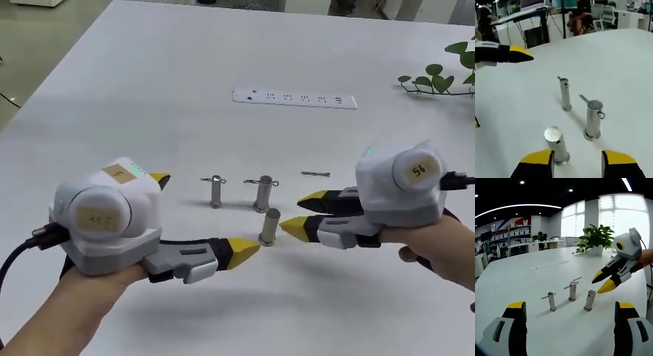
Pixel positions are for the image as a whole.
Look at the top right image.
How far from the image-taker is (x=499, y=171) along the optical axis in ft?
0.501

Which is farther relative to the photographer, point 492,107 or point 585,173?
point 492,107

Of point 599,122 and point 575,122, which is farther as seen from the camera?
point 575,122

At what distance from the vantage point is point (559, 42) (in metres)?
0.610

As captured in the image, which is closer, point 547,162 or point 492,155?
point 547,162

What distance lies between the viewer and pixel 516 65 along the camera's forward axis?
438 millimetres

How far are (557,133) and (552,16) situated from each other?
214.3 cm

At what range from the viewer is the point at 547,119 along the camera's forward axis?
23.2 centimetres

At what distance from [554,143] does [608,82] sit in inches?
8.82

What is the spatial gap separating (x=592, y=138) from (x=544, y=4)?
624 millimetres

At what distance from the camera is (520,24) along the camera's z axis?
71.04 inches

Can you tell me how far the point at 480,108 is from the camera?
0.273m

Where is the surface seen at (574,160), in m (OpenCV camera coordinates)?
(0.014, 0.100, 0.164)

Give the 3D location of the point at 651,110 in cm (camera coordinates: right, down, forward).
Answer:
(17.1, 4.2, 21.6)

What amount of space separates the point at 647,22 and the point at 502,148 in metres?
4.142

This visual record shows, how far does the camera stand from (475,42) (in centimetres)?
19.6

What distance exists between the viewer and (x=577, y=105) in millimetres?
254
